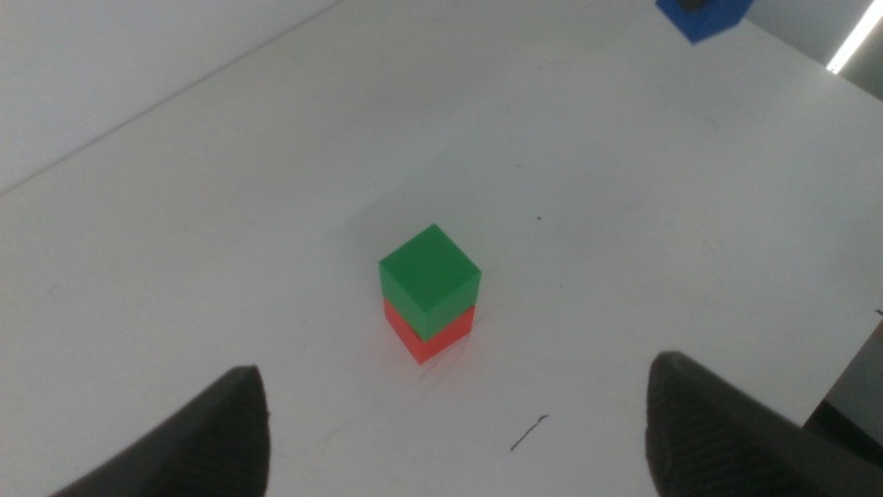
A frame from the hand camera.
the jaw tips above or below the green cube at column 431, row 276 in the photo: below
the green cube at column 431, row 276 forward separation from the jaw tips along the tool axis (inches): 11.0
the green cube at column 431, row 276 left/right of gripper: left
